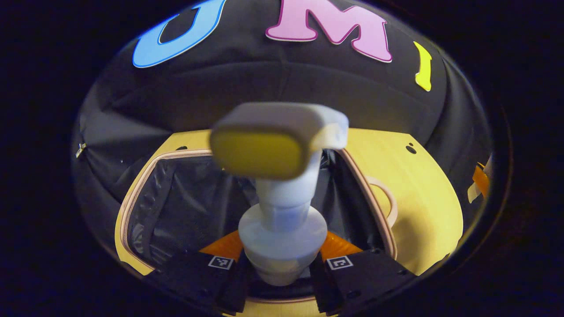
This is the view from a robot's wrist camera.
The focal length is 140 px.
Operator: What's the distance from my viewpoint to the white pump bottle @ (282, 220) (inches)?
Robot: Its depth is about 2.6 in.
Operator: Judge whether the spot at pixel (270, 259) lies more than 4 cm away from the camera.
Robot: Yes
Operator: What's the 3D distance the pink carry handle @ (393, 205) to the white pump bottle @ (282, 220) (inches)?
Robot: About 13.3 in.
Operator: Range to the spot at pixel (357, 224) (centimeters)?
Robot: 18.6 cm, roughly.
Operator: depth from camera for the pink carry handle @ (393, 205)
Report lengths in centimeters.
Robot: Depth: 25.8 cm.
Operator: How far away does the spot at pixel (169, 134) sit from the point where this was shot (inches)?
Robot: Approximately 18.9 in.
